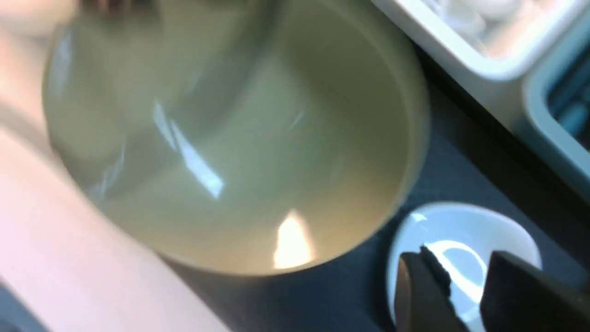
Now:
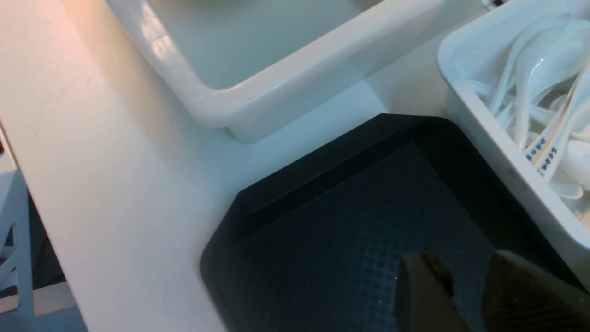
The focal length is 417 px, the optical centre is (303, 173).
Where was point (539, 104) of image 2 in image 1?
out of view
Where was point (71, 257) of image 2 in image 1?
out of view
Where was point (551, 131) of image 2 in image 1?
out of view
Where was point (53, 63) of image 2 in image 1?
out of view
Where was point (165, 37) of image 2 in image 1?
out of view
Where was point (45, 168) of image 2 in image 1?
out of view
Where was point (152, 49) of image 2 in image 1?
out of view
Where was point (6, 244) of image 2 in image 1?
out of view
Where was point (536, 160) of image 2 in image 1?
out of view
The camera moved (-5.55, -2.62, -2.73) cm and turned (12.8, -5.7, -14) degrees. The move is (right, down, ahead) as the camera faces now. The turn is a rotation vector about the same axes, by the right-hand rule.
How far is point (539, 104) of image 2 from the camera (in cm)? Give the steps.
Same point in image 1: out of view, so can't triangulate
Estimated depth ≈ 43.5 cm
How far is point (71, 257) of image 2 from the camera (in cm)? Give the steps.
Same point in image 1: out of view, so can't triangulate
Estimated depth ≈ 41.6 cm
